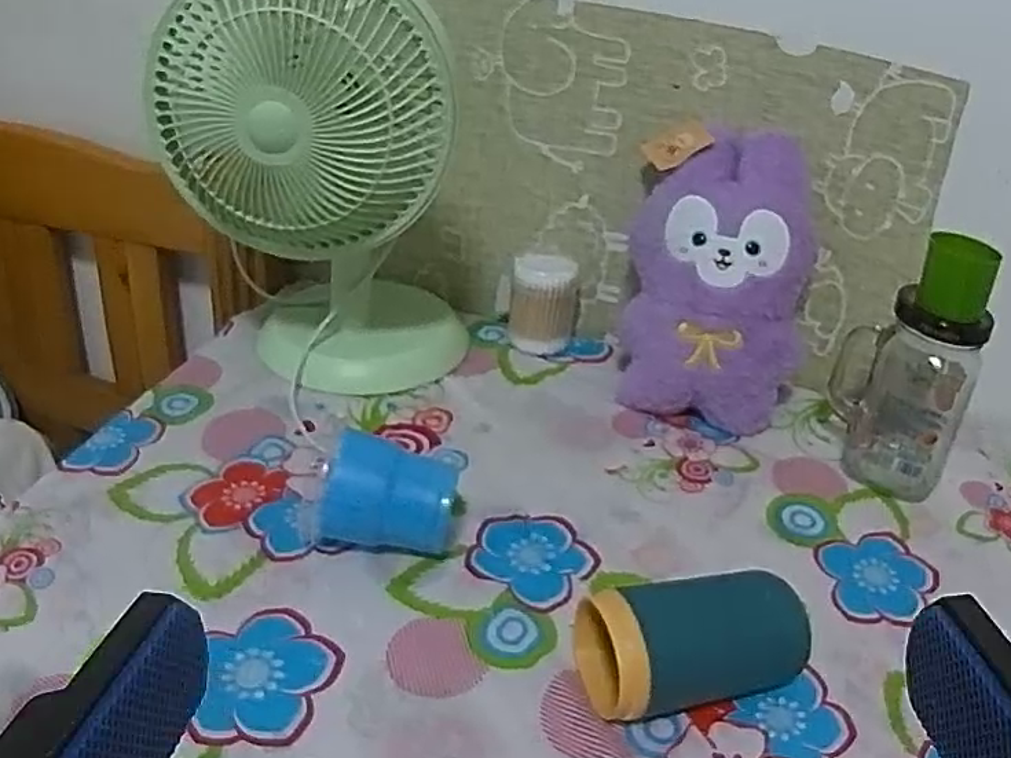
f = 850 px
Q1. Reading the picture as a north-up map, is the purple plush toy further south than the green desk fan? Format: JSON
A1. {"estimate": "yes"}

Q2. Is it accurate to tell a viewer of this photo that the purple plush toy sits on the left side of the green desk fan? Format: JSON
A2. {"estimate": "no"}

Q3. If the purple plush toy were moved slightly rightward in the frame, would it get farther from the green desk fan in the image? Format: JSON
A3. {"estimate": "yes"}

Q4. With a dark bar growing down from the image's top, would the purple plush toy stay uncovered longer than the green desk fan? Format: JSON
A4. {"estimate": "yes"}

